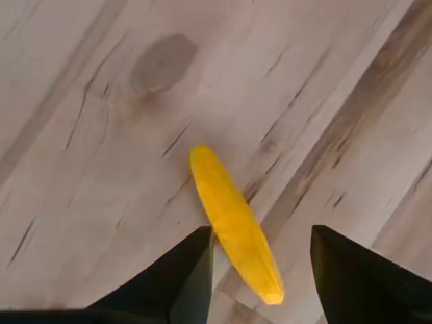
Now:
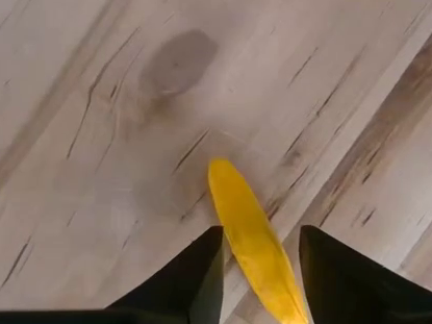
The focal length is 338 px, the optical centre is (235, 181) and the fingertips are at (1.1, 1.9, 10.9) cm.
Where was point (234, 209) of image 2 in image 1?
[215, 193]
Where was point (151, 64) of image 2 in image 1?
[139, 63]
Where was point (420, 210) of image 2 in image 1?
[388, 193]
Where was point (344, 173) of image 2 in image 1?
[315, 159]
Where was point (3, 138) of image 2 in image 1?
[10, 132]
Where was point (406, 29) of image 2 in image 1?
[370, 27]
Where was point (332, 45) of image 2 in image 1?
[301, 43]
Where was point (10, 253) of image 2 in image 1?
[16, 234]
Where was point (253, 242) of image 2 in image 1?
[231, 221]
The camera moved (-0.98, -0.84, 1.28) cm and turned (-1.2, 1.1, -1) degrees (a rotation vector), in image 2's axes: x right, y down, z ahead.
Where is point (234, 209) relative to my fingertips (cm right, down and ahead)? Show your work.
Same point in image 1: (215, 193)
Lens distortion: small
Corrected for the turn = (215, 193) rotated by (1.2, -1.1, 1) degrees = (208, 186)
Parallax in x = 208 - 234 = -26 px
Pixels from centre = 208 - 235 = -27 px
Depth = (focal length * move right - pixels from centre * move ahead) / parallax = (338 * (-0.98) - (-27) * 1.28) / (-26) = (-331.24 - (-34.56)) / (-26) = -296.68 / (-26) = 11.4 cm
Right of the camera = (x - centre x) * depth / focal length = (234 - 235) * 11.4 / 338 = 0.0 cm
Down from the camera = (y - centre y) * depth / focal length = (209 - 181) * 11.4 / 338 = 0.9 cm
Offset = (right, down, depth) - fingertips = (0.0, 0.9, 11.4) - (1.1, 1.9, 10.9) = (-1.1, -1.0, 0.5) cm
Between the fingers? maybe
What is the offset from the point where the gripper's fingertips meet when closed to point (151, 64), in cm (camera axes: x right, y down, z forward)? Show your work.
Same point in image 1: (139, 63)
Lens distortion: small
Corrected for the turn = (139, 63) rotated by (1.2, -1.1, 1) degrees = (133, 53)
Parallax in x = 133 - 151 = -18 px
Pixels from centre = 133 - 235 = -102 px
Depth = (focal length * move right - pixels from centre * move ahead) / parallax = (338 * (-0.98) - (-102) * 1.28) / (-18) = (-331.24 - (-130.56)) / (-18) = -200.68 / (-18) = 11.1 cm
Right of the camera = (x - centre x) * depth / focal length = (151 - 235) * 11.1 / 338 = -2.8 cm
Down from the camera = (y - centre y) * depth / focal length = (64 - 181) * 11.1 / 338 = -3.8 cm
Offset = (right, down, depth) - fingertips = (-2.8, -3.8, 11.1) - (1.1, 1.9, 10.9) = (-3.9, -5.7, 0.2) cm
Between the fingers? no
